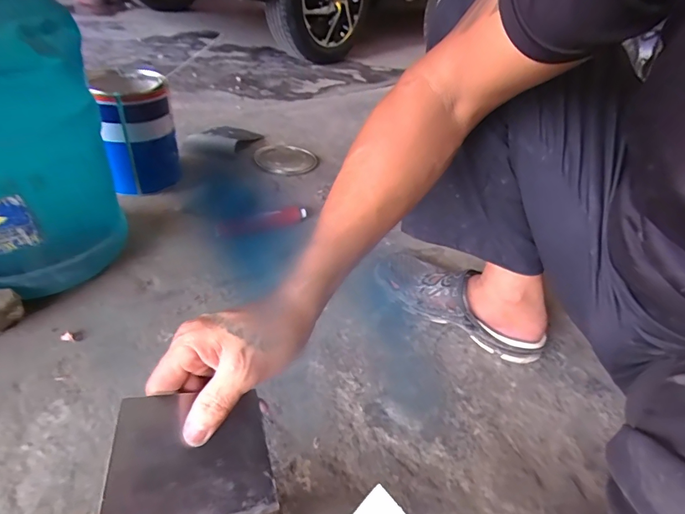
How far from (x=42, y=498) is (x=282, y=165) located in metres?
0.775

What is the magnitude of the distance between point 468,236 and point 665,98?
32.5 centimetres

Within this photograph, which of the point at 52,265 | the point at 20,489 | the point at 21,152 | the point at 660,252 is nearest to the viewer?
the point at 660,252

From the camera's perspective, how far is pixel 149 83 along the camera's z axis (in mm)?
851

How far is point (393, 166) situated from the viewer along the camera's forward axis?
0.349 m

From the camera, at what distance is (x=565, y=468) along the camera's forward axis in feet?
1.547

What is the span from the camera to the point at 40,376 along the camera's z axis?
48.9cm

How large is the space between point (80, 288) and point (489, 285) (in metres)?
0.596

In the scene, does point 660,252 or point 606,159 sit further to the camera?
point 606,159

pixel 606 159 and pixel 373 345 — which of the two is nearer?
pixel 606 159

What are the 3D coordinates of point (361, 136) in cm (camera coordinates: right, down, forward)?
(1.8, -10.9, 36.8)

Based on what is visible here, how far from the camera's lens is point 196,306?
1.987 feet

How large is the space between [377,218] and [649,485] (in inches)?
9.97

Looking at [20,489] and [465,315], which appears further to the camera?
[465,315]

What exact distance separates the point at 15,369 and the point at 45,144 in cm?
27.7

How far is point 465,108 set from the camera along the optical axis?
0.358 m

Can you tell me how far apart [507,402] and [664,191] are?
37.4 cm

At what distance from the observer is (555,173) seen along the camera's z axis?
41.5 centimetres

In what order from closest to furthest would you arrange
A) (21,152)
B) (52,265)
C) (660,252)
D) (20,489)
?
(660,252)
(20,489)
(21,152)
(52,265)

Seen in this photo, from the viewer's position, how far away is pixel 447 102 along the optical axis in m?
0.359

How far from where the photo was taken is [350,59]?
207.2 cm

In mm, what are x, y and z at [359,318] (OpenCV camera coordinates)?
(26, 96, 634)

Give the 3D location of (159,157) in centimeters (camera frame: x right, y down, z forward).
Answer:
(-37.1, -20.3, 82.5)
